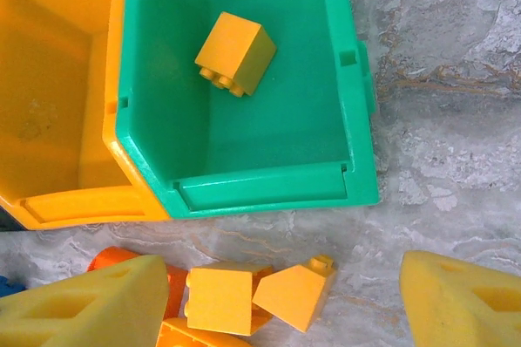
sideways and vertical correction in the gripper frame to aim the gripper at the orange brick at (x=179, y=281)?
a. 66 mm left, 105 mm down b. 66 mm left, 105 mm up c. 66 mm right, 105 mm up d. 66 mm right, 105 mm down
a
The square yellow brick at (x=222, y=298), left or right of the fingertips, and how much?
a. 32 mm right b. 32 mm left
b
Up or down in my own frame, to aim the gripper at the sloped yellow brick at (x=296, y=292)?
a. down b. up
a
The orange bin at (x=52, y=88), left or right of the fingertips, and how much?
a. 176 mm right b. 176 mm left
b
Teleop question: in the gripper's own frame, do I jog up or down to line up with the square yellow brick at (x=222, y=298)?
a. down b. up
a
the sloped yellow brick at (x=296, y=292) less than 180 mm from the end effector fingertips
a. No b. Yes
b
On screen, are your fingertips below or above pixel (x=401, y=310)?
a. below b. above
b
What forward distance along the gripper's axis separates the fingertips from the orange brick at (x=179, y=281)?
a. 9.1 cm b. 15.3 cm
a
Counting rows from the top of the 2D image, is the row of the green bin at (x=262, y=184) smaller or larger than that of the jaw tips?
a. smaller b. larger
a
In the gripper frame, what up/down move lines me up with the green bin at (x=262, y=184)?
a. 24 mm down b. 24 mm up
a
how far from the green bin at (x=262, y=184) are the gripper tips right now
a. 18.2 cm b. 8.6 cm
b
